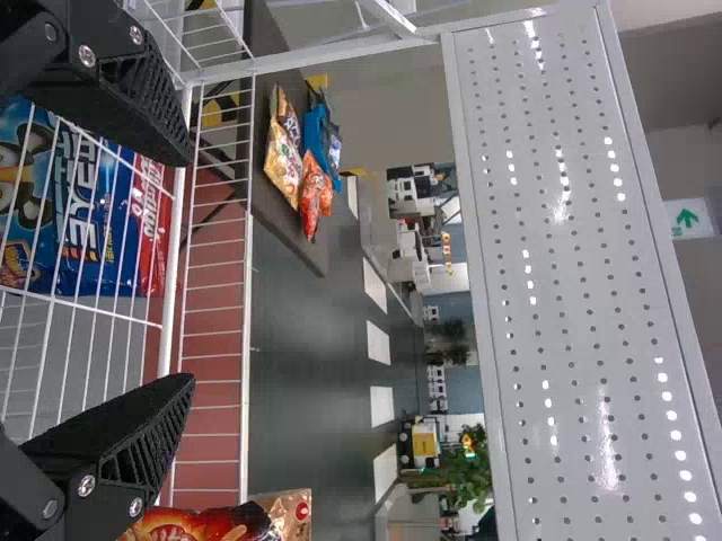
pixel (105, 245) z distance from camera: 47.6 cm
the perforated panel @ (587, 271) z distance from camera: 42.6 cm
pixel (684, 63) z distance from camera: 183.4 cm
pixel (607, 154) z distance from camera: 45.1 cm
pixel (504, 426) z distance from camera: 40.3 cm
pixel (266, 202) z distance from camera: 128.3 cm
